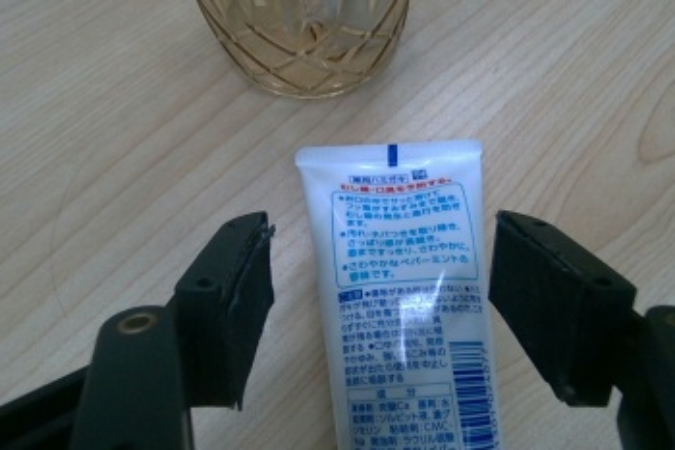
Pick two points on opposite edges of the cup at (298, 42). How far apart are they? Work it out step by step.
Physical size ≈ 5.8 cm
Edge pixels: (220, 42), (396, 42)
Apparent size = 396 − 220 = 176 px
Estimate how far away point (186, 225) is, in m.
0.144
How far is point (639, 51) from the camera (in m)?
0.154
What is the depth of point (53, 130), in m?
0.153
